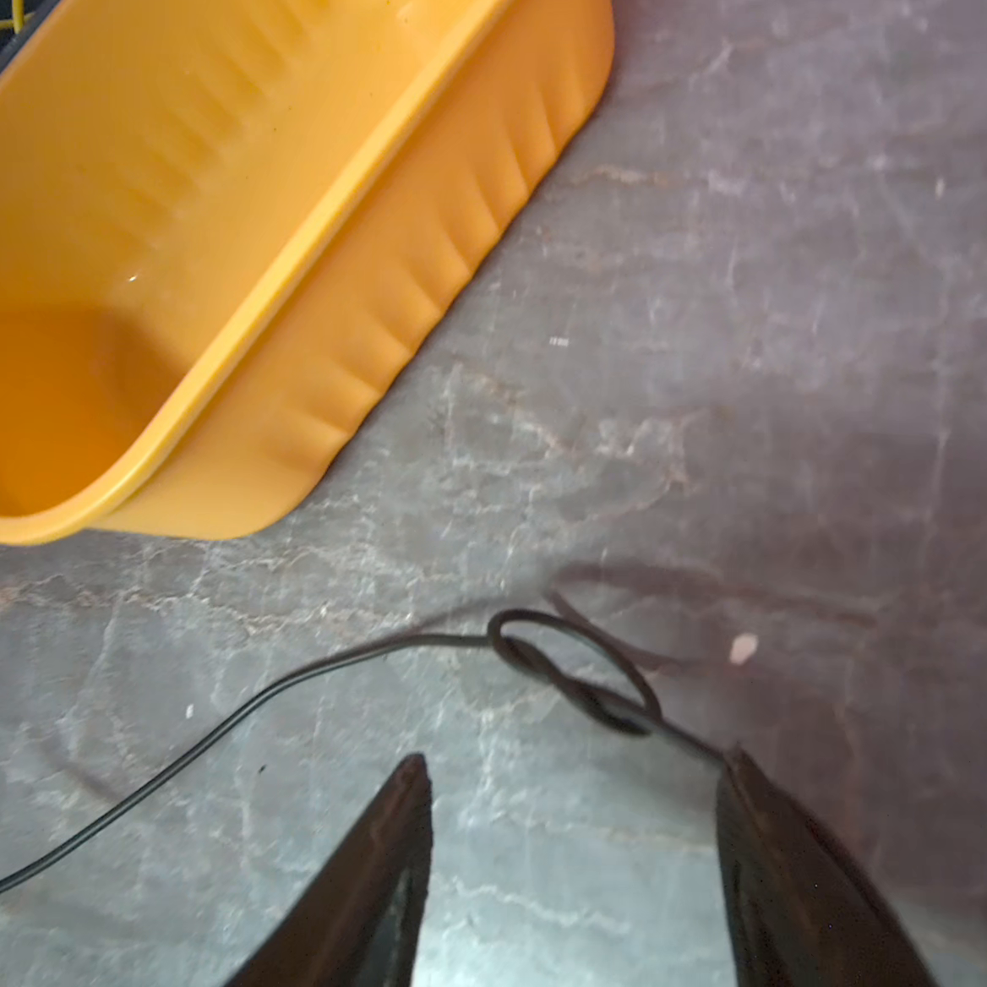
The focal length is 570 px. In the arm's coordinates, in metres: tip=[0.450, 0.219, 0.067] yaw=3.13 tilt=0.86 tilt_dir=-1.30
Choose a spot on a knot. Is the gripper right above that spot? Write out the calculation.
Knot: at (570, 685)
Going straight down, the gripper lands at: (624, 754)
Gap right in the picture ≈ -0.013 m
Gap up in the picture ≈ 0.015 m
Picture right, in the arm's axes = (cos(yaw), sin(yaw)) = (cos(3.13), sin(3.13)) = (-1.000, 0.012)
Picture up, in the arm's axes = (-sin(yaw), cos(yaw)) = (-0.012, -1.000)
Move = gap right × picture right + gap up × picture up = -0.013 × (-1.000, 0.012) + 0.015 × (-0.012, -1.000) = (0.013, -0.015) m
Target = tip + move = (0.450, 0.219) + (0.013, -0.015) = (0.463, 0.204) m
Distance to move = √(0.013² + (-0.015)²) = 0.01985 m
Lined up (within 0.02 m)? 0.01985 < 0.02, so yes
